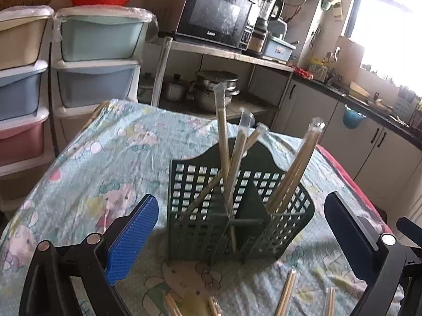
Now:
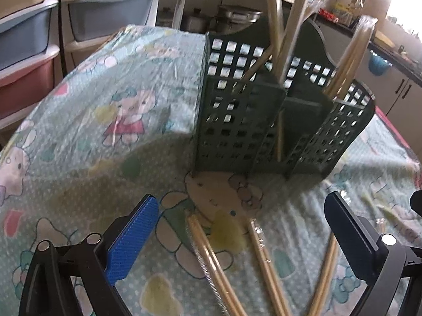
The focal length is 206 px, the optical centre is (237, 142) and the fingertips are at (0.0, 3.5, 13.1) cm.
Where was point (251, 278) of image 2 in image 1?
out of view
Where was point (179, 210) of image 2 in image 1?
[158, 290]
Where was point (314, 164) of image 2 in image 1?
[266, 251]
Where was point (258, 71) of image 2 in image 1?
[213, 188]
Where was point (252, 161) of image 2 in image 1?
[212, 253]
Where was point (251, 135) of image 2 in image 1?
[210, 235]
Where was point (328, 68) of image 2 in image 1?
[278, 173]
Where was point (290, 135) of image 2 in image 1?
[240, 237]
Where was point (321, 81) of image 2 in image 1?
[271, 185]
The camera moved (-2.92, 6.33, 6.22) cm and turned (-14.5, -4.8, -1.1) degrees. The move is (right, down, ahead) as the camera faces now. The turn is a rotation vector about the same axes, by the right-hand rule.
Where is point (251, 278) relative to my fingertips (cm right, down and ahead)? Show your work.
Same point in image 1: out of view, so can't triangulate
Depth ~ 13.7 cm
Right of the camera ~ 1.1 cm
Down from the camera ~ 10.9 cm
From the fingertips = (right, down, depth) - fingertips = (1.1, 10.9, 13.7) - (0.0, 3.5, 13.1) = (1.1, 7.4, 0.6) cm
Between the fingers? no
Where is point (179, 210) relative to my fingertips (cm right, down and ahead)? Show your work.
Same point in image 1: (158, 290)
Lens distortion: too large to triangulate
Depth ~ 16.7 cm
Right of the camera ~ -5.0 cm
Down from the camera ~ 6.0 cm
From the fingertips = (right, down, depth) - fingertips = (-5.0, 6.0, 16.7) - (0.0, 3.5, 13.1) = (-5.0, 2.5, 3.6) cm
Between the fingers? no
